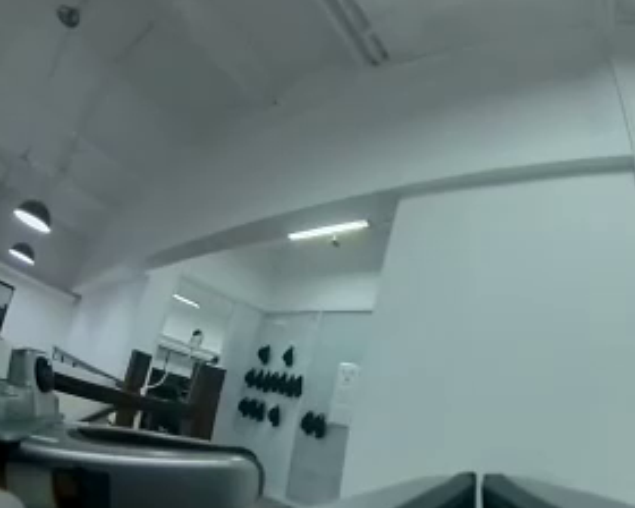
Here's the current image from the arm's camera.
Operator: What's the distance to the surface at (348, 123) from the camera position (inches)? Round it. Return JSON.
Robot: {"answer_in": 88}
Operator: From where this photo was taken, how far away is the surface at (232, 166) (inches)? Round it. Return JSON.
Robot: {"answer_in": 124}
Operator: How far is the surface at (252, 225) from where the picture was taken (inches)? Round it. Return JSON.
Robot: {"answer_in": 96}
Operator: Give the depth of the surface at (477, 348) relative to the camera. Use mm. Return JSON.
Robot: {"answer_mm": 975}
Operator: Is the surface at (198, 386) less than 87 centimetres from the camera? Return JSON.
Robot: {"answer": false}
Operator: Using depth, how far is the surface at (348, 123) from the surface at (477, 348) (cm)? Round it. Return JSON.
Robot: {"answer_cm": 172}
